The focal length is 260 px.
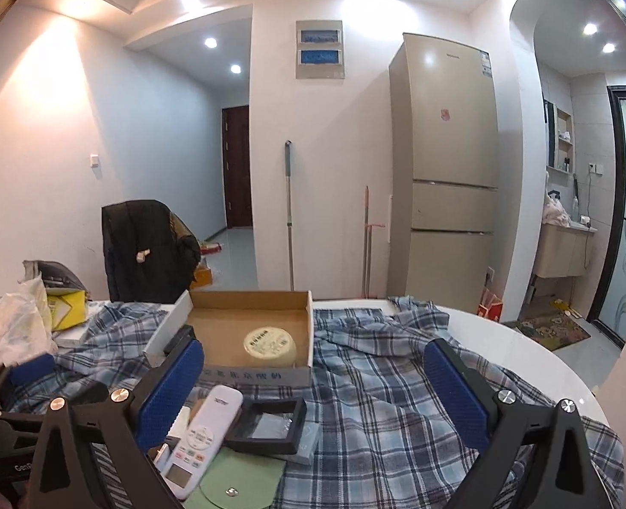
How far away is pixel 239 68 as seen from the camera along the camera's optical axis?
2756 mm

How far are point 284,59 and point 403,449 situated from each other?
1.980 m

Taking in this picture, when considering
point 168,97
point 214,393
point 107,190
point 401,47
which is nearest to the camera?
point 214,393

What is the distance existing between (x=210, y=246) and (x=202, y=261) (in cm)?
102.4

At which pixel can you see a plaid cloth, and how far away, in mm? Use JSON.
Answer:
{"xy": [377, 406], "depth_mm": 267}

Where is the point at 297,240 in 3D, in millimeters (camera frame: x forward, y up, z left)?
(1802, 94, 105)

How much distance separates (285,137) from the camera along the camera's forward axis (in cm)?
160.6

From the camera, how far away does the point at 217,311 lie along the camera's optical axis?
1.531 feet

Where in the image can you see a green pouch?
(236, 487)

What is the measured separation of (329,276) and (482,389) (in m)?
1.815

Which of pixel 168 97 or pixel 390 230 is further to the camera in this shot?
pixel 168 97

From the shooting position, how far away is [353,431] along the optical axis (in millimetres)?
233

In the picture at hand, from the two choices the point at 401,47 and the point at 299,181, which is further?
the point at 299,181

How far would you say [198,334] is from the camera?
0.403 meters

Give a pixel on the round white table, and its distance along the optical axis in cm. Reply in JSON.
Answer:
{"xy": [526, 363], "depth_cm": 29.9}

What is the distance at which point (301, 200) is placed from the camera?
1723 mm

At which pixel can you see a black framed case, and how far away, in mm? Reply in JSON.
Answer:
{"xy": [270, 423], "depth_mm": 234}

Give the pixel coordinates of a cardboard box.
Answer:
(308, 325)

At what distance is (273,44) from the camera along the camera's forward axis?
4.539 feet

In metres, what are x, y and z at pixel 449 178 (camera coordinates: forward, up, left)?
(1.157, 0.385, -0.686)

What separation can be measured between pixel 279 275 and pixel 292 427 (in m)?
1.694

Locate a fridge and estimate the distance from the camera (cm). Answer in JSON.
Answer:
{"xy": [449, 166], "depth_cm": 113.7}

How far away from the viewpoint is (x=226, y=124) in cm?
396.4
